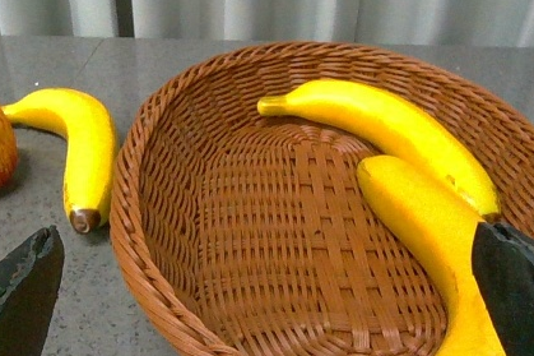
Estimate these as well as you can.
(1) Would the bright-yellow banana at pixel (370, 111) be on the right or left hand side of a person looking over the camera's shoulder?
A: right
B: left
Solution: A
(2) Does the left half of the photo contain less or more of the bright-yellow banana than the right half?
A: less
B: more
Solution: A
